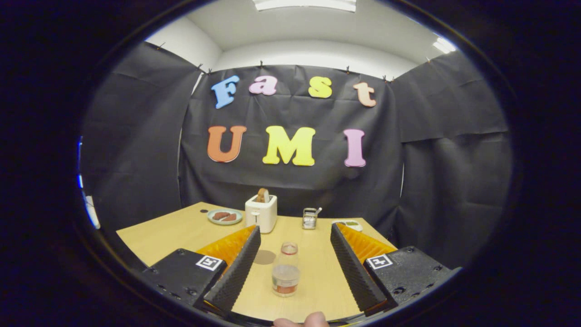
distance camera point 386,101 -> 0.983 meters
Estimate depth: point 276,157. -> 0.985 meters
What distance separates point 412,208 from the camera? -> 0.760 meters
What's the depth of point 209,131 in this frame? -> 1.060 meters
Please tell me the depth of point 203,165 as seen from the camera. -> 1.017 meters
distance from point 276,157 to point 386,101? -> 1.089 meters
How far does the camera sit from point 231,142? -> 1.031 meters
